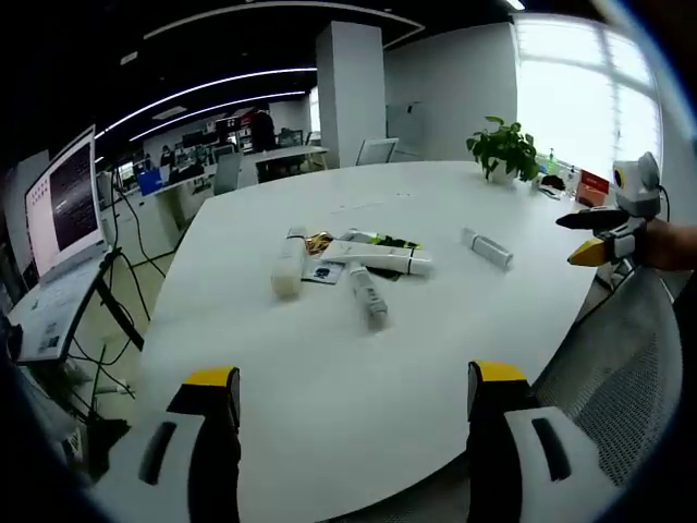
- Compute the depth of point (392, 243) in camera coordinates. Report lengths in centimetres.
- 44.8 centimetres.
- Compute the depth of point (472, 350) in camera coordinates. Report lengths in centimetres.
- 23.8 centimetres.
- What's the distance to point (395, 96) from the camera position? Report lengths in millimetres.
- 3066 millimetres.
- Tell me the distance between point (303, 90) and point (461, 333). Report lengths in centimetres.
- 690.3 centimetres.
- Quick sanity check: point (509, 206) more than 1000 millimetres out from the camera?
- No.
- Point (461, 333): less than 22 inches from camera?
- Yes.
